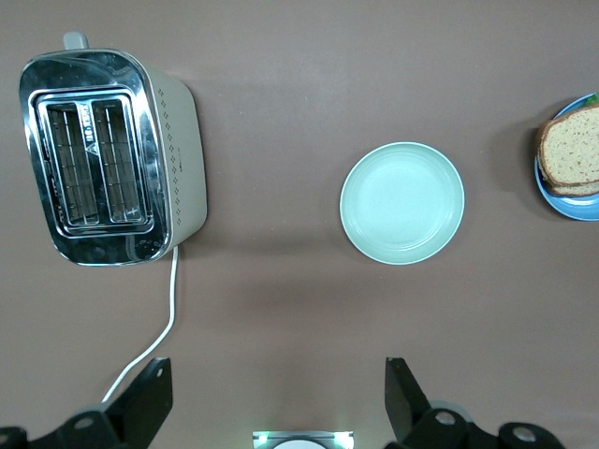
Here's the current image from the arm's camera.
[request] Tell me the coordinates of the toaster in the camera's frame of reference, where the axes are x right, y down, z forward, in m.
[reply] -0.226, -0.119, 0.430
